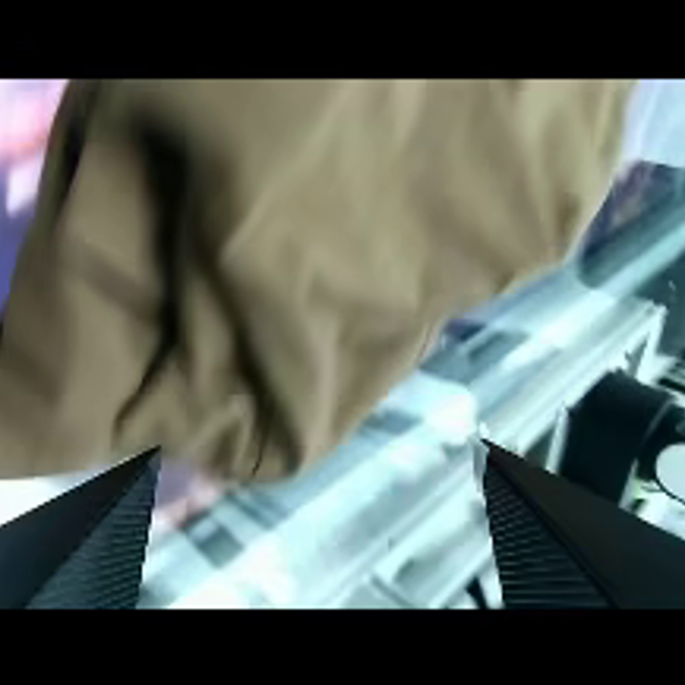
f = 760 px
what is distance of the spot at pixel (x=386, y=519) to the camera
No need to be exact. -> Approximately 22 inches.
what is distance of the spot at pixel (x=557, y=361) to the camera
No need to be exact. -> Approximately 28 inches.
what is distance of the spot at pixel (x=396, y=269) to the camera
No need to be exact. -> Approximately 17 inches.
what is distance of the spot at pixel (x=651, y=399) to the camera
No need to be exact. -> Approximately 29 inches.
